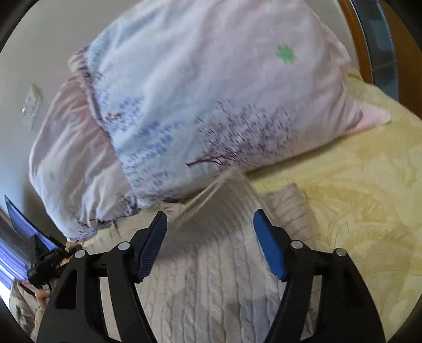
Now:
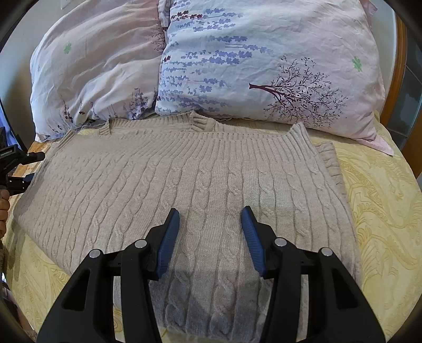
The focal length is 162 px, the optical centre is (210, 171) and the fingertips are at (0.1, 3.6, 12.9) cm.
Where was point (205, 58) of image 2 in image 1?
[143, 156]
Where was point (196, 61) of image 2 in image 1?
[139, 161]
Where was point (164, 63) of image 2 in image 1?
[122, 168]
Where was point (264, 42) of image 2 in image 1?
[173, 115]
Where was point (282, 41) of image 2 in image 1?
[187, 102]
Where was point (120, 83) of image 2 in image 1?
[104, 194]
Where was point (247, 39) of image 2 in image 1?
[158, 123]
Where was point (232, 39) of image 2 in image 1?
[149, 129]
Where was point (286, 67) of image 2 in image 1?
[206, 127]
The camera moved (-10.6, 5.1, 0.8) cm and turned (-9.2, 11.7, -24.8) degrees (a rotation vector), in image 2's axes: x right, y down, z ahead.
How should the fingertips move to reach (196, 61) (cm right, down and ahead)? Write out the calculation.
Match in image 1: (139, 161)
Lens distortion: significant, but it mostly cancels in the depth
Without the rotation = (139, 161) rotated by (9.2, -11.7, 24.8) degrees = (111, 90)
Parallax in x = 111 - 196 = -85 px
Pixels from centre = 111 - 210 = -99 px
Depth = (focal length · move right - pixels from centre · move ahead) / parallax = (162 · (-10.6) - (-99) · 0.8) / (-85) = (-1717.2 - (-79.2)) / (-85) = -1638 / (-85) = 19.3 cm
Right of the camera ≈ -2.0 cm
Down from the camera ≈ -15.8 cm
From the fingertips = (right, down, depth) - fingertips = (-2.0, -15.8, 19.3) - (0.1, 3.6, 12.9) = (-2.1, -19.4, 6.4) cm
Would the fingertips close on that exact spot? no
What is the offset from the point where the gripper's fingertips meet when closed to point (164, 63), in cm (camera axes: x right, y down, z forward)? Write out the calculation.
Match in image 1: (122, 168)
Lens distortion: significant, but it mostly cancels in the depth
Without the rotation = (122, 168) rotated by (9.2, -11.7, 24.8) degrees = (87, 88)
Parallax in x = 87 - 164 = -77 px
Pixels from centre = 87 - 210 = -123 px
Depth = (focal length · move right - pixels from centre · move ahead) / parallax = (162 · (-10.6) - (-123) · 0.8) / (-77) = (-1717.2 - (-98.4)) / (-77) = -1618.8 / (-77) = 21.0 cm
Right of the camera ≈ -7.4 cm
Down from the camera ≈ -17.3 cm
From the fingertips = (right, down, depth) - fingertips = (-7.4, -17.3, 21.0) - (0.1, 3.6, 12.9) = (-7.5, -20.9, 8.1) cm
Would the fingertips close on that exact spot? no
